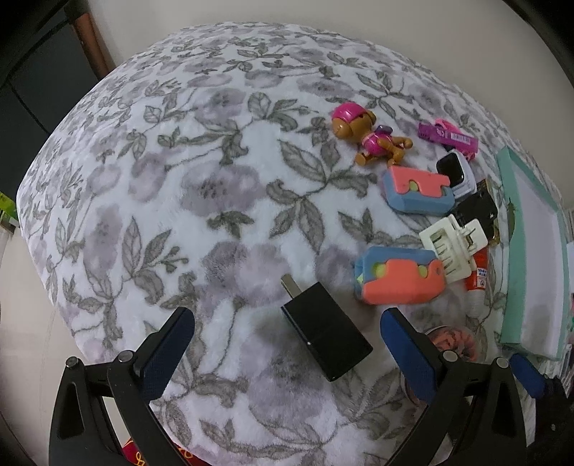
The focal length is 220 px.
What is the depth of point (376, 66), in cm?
25.5
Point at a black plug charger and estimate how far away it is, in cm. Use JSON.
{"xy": [332, 337], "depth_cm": 10.7}
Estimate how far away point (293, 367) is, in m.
0.136
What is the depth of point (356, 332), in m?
0.108
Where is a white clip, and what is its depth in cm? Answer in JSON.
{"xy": [453, 243], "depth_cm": 13.3}
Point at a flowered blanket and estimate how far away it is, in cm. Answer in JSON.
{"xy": [200, 177], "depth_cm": 17.9}
